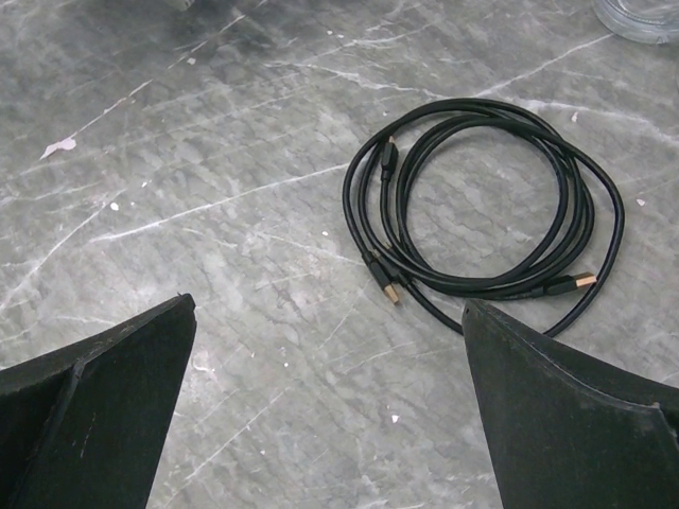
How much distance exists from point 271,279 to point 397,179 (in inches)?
4.59

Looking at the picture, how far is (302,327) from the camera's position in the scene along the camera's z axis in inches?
12.47

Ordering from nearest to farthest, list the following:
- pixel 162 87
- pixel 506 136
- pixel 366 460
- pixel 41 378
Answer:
1. pixel 41 378
2. pixel 366 460
3. pixel 506 136
4. pixel 162 87

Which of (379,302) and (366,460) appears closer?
(366,460)

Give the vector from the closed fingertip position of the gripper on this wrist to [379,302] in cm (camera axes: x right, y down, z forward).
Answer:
(3.2, 1.5, 16.5)

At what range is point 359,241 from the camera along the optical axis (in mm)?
317

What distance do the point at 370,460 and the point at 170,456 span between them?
13.2cm

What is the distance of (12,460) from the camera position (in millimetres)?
70

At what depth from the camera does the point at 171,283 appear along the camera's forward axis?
0.340m

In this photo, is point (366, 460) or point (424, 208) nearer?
point (366, 460)

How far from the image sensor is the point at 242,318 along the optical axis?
1.064 ft

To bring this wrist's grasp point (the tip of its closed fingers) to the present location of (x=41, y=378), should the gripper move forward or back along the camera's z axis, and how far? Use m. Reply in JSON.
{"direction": "back", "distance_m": 0.067}

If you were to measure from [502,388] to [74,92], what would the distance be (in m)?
0.438

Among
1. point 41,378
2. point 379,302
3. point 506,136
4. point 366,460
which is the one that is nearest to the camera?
point 41,378

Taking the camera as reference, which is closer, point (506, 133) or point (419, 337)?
point (419, 337)

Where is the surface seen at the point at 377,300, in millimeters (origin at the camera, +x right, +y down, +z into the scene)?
(26, 31, 315)

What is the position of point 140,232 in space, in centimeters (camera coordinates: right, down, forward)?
(-15.3, -1.7, 35.5)

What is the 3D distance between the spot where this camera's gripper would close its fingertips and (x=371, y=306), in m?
0.168

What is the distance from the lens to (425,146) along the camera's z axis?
1.114ft

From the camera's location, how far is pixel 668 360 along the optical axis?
0.920 feet

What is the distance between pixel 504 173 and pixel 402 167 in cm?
7.3

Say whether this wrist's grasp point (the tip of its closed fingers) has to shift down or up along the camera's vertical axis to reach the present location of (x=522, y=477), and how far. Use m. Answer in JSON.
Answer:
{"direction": "down", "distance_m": 0.030}

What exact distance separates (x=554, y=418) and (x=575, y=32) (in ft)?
1.214

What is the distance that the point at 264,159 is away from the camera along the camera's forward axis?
0.359 m

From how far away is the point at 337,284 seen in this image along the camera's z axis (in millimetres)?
322

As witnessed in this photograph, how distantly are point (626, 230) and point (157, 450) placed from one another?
12.26 inches

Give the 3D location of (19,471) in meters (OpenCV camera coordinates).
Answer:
(-0.050, 0.034, 0.071)
